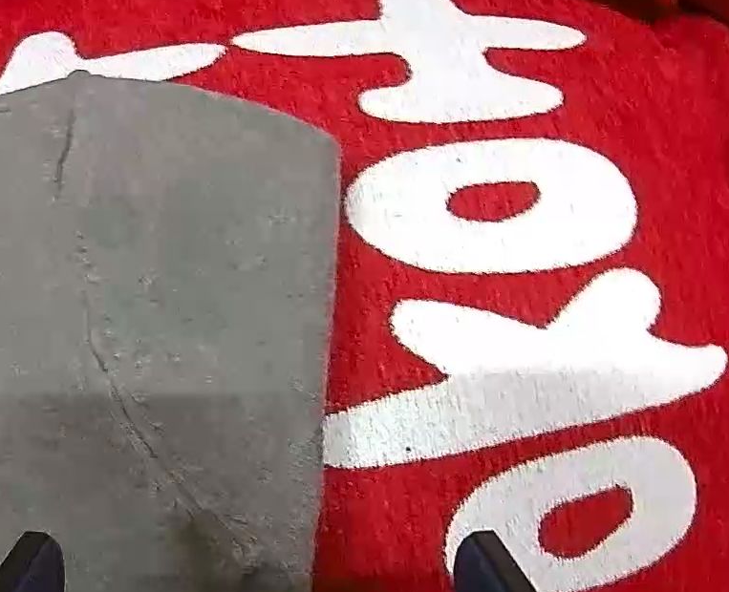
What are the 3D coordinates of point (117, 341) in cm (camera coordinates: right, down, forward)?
(-8.1, 1.4, 18.1)

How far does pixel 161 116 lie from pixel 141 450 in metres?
0.123

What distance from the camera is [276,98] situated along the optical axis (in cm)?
24.9

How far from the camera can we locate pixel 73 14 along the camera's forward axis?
25.7 cm

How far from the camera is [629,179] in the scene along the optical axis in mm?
271

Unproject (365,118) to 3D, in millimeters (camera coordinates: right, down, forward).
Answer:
(2, -79, 253)

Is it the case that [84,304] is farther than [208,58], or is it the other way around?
[208,58]

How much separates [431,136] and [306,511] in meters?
0.168

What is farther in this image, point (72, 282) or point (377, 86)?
point (377, 86)

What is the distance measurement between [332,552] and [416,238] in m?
0.127

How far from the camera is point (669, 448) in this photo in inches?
9.04

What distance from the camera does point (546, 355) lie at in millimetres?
232

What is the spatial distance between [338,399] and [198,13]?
201 millimetres

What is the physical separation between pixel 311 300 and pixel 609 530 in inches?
6.07

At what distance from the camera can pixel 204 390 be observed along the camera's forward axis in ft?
0.590

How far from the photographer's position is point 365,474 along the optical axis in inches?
8.18

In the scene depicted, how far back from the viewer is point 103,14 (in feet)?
0.847

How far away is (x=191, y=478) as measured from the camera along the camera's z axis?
17.1 centimetres

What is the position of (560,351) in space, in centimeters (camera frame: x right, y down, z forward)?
(8.2, 2.1, 23.4)

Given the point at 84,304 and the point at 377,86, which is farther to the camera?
the point at 377,86

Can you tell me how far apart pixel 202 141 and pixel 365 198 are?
0.070 meters
